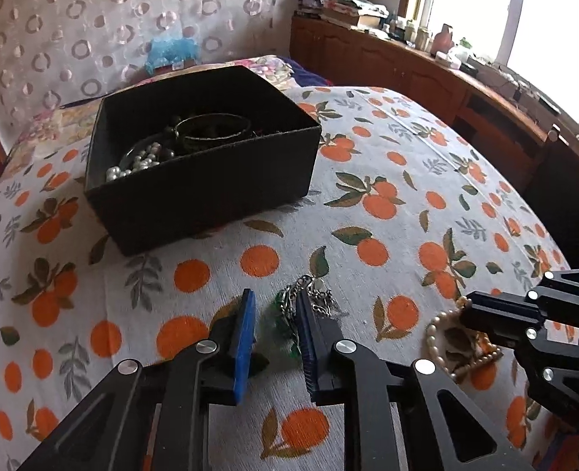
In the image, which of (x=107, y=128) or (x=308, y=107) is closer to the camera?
(x=107, y=128)

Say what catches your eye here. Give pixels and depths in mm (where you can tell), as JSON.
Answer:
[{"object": "bed", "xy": [403, 182], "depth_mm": 205}, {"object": "dark bangle", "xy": [213, 132]}]

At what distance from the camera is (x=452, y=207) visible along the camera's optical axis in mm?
196

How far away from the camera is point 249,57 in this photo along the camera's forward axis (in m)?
1.668

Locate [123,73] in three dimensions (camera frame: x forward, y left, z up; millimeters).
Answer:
(1284, 1154, 1146)

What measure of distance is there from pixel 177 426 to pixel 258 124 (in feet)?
0.665

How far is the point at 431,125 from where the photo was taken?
0.295m

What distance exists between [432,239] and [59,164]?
0.345m

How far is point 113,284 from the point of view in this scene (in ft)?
0.402

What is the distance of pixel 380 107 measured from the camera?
0.978 ft

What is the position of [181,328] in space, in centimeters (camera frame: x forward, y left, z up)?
(11.6, 5.3, -4.7)

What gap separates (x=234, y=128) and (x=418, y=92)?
132.1 cm

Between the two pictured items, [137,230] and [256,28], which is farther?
[256,28]

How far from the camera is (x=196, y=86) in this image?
0.603 feet

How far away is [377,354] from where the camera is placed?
11.9 centimetres

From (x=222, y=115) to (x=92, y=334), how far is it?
186 mm

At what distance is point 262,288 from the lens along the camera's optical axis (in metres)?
0.135

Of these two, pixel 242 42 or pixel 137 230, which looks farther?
pixel 242 42
